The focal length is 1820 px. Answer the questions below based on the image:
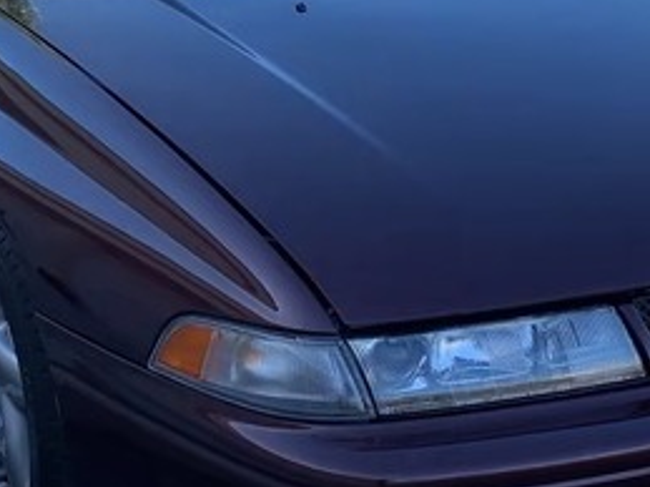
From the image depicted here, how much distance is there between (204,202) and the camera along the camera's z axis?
9.23ft

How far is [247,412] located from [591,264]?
21.7 inches

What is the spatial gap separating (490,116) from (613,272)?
0.49 meters

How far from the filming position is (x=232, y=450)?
2.65 metres

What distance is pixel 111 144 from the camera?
302 cm

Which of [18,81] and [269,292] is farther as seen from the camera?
[18,81]

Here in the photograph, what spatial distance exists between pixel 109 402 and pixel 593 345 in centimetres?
76

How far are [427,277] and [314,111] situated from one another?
1.71 ft

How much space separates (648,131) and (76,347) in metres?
1.01

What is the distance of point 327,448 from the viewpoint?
2.59m

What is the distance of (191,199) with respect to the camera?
283cm

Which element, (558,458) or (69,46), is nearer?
(558,458)

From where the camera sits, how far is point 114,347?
286 centimetres

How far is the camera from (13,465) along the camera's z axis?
3347 mm

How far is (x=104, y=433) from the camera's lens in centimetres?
290

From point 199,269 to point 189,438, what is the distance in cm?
25

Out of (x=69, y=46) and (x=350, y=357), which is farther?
(x=69, y=46)

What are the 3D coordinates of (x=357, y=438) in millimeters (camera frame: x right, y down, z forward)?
(47, 274, 2588)

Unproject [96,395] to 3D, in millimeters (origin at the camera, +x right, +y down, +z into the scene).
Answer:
(-359, 239, 2903)

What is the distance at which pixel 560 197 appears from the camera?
9.29 ft

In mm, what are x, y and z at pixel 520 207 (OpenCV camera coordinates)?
(301, -56, 2800)
